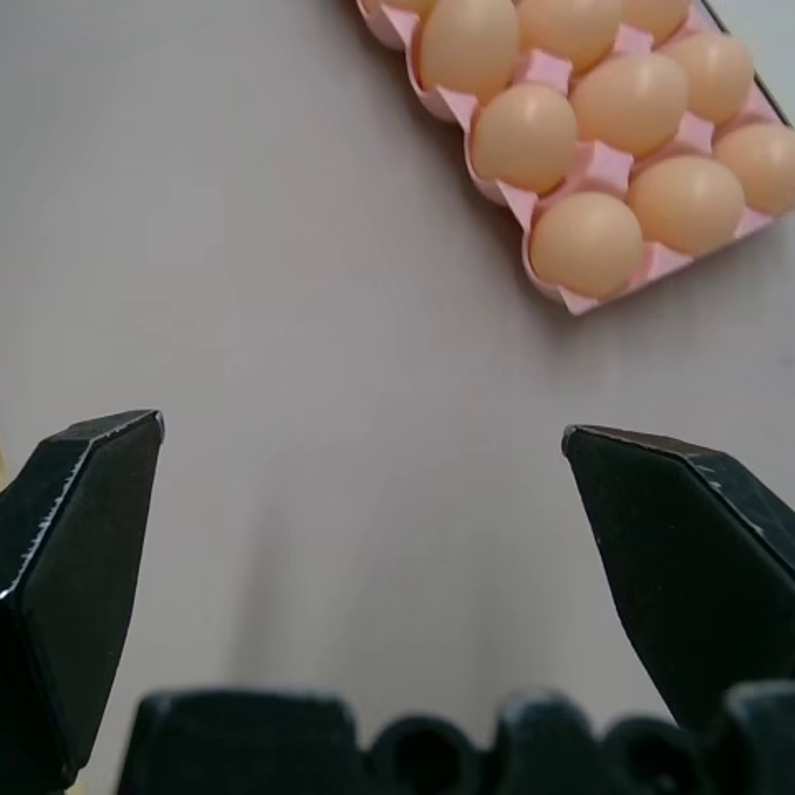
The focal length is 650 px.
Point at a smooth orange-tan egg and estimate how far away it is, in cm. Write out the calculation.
Position in the image: (585, 247)
Edge pixels: (530, 245), (641, 245)
Size in pixels = 641 - 530 = 111 px
True size ≈ 4.0 cm
Distance = focal length * true size / size in pixels = 650 * 4.0 / 111 = 23.4 cm
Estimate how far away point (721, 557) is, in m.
0.067
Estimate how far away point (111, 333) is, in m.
0.240
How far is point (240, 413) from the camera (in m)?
0.233
